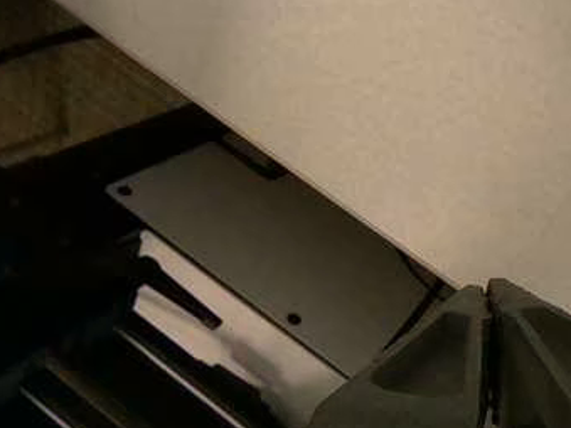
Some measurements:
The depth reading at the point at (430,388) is nine centimetres.
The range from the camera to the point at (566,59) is twenty-two centimetres.
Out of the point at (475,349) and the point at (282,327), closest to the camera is the point at (475,349).
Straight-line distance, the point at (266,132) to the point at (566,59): thirteen centimetres.
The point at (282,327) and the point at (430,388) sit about thirty-eight centimetres from each other.
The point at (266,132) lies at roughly thirty-one centimetres from the camera.
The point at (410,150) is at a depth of twenty-seven centimetres.
